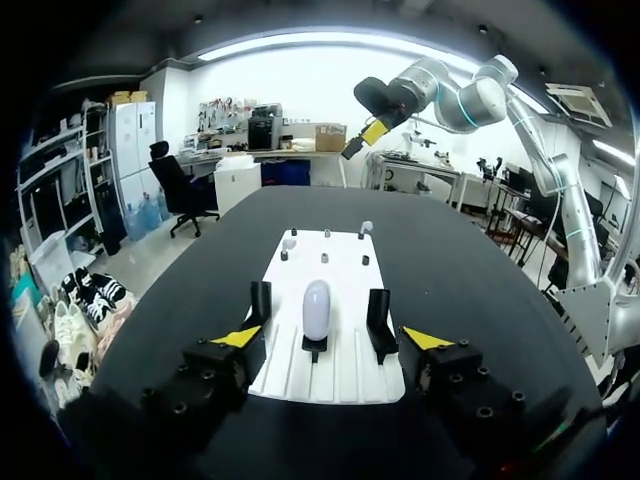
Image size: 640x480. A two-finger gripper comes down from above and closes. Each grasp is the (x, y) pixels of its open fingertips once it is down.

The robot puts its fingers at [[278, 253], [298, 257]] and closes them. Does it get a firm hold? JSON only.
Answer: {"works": true}

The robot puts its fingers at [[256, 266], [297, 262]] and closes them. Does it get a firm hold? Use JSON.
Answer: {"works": false, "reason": "misses"}

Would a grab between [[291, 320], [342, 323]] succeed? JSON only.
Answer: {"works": true}

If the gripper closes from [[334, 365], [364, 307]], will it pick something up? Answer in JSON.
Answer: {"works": false, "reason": "misses"}

